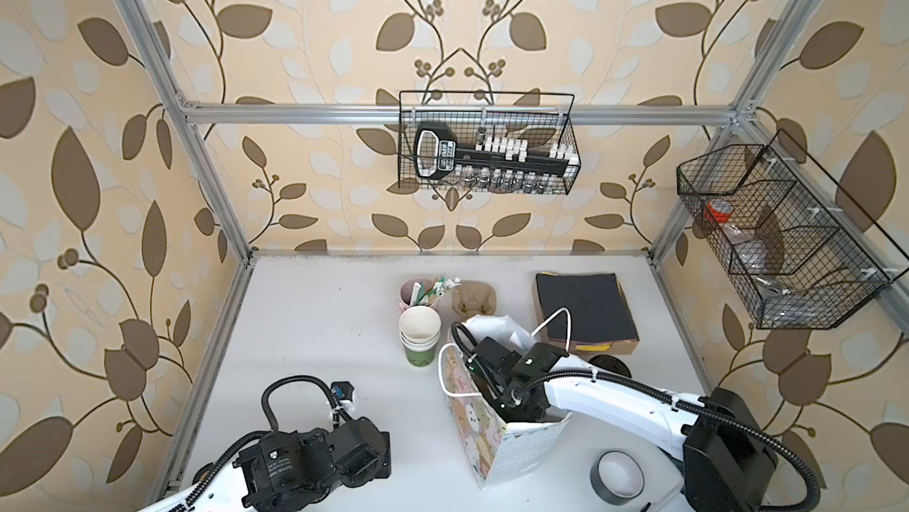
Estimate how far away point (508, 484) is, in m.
0.84
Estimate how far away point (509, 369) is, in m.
0.67
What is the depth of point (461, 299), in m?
1.08
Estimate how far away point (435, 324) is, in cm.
91.4
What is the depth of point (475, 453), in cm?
78.0
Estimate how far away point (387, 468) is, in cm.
66.1
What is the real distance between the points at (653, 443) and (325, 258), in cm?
95.4
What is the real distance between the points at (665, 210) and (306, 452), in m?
1.08
